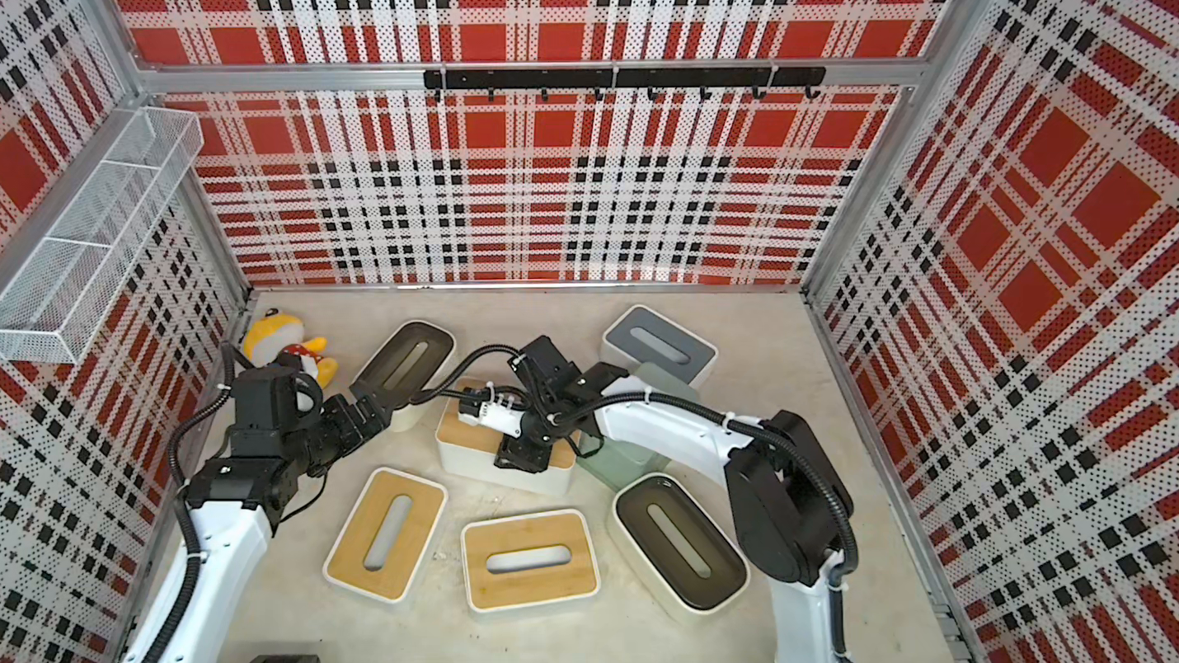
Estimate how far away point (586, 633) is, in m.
0.822
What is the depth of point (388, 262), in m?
1.249
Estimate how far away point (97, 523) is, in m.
0.840
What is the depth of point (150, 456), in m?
0.968
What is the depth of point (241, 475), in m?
0.558
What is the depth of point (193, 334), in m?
1.111
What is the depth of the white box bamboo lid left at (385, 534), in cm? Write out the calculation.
Actual size ≈ 17.6 cm
Edges: (363, 595), (407, 473)
Size in pixels = √((407 - 363)² + (595 - 473)²) = 130 px
Focal length ≈ 600 px
Depth = focal length × actual size / size in pixels = 600 × 17.6 / 130 = 81.2 cm
